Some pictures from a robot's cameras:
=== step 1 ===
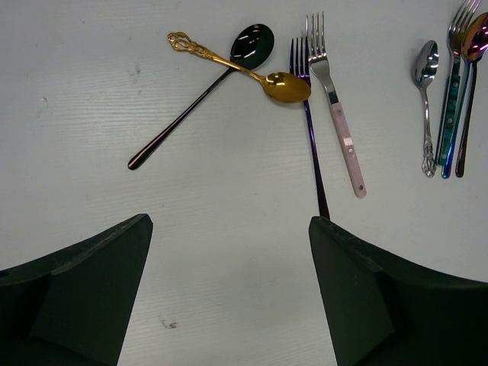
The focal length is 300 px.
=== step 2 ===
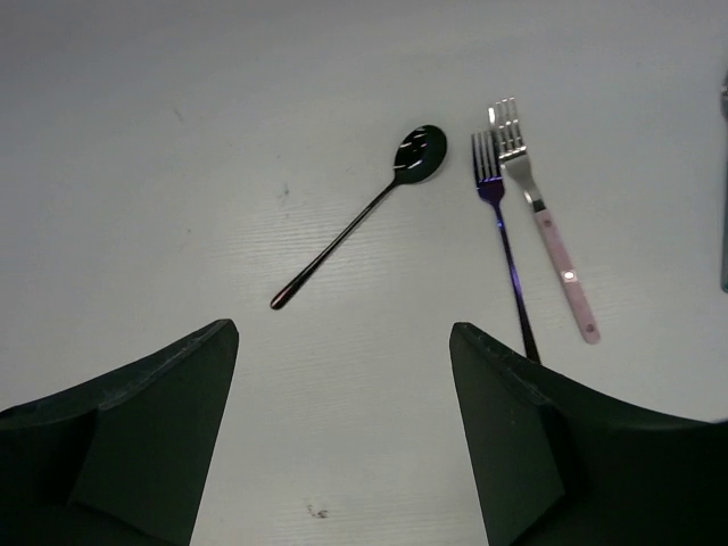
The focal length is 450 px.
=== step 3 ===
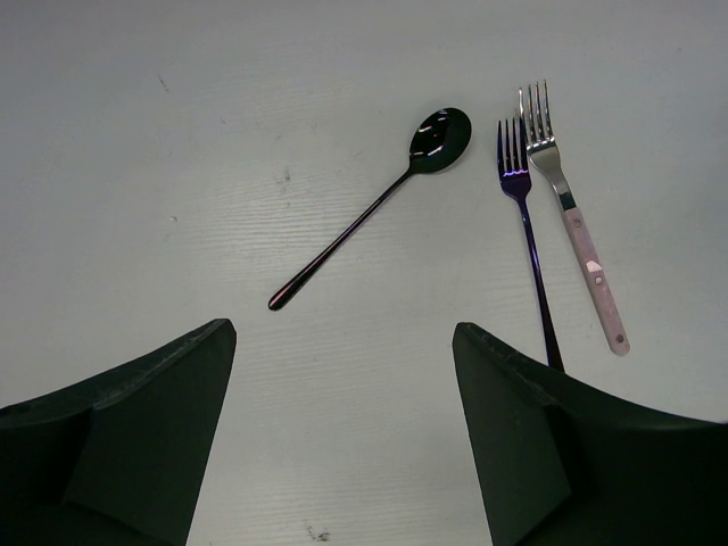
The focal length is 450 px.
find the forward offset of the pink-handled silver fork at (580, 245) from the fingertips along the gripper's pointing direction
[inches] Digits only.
6
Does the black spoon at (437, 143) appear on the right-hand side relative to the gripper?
Yes.
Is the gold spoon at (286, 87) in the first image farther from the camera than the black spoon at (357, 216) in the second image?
No.
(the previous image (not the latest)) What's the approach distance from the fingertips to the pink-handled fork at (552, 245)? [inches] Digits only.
7
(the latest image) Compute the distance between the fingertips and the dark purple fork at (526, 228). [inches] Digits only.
9
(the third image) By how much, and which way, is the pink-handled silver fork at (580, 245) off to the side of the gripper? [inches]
right 7
